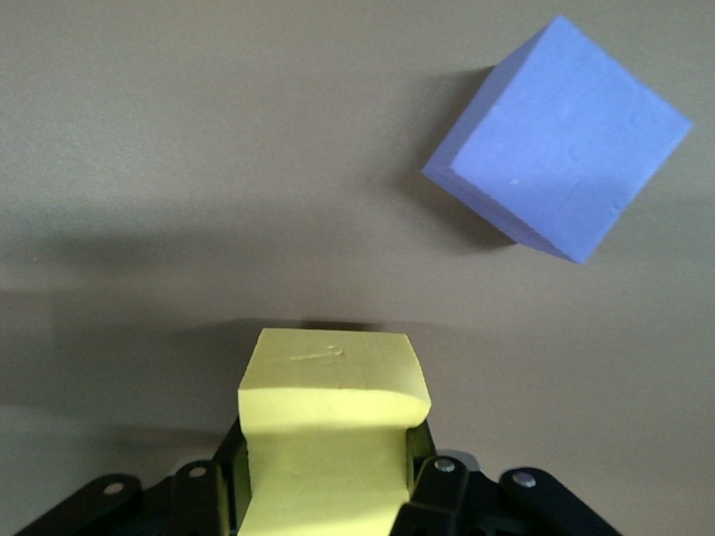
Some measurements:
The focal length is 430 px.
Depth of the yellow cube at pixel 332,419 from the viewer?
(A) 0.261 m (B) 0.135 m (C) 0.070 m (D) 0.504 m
(B) 0.135 m
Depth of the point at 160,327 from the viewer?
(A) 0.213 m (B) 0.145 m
(A) 0.213 m
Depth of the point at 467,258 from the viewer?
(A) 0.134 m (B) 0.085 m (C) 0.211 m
(C) 0.211 m
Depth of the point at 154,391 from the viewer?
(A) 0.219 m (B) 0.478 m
(A) 0.219 m
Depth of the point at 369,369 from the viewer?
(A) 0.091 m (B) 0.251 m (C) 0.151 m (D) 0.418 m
(C) 0.151 m
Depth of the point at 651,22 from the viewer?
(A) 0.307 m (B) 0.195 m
(B) 0.195 m
